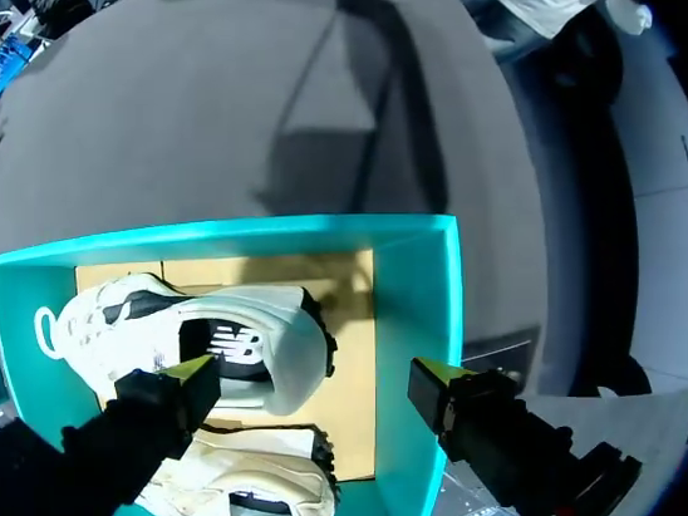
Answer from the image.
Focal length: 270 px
Need depth of the surface at x=167, y=245 from the camera. Give it in cm. Return JSON.
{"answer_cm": 12}
how far is the surface at x=491, y=107 from the box wall located at x=416, y=340 in real life
Give it in cm. Return JSON.
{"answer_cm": 36}
How far do you reckon the surface at x=330, y=401 is from the surface at x=178, y=198? Give it in cm. Return JSON.
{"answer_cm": 26}
From where this photo was taken, how far away is the surface at x=365, y=487? Give it in cm. Return JSON.
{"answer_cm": 23}
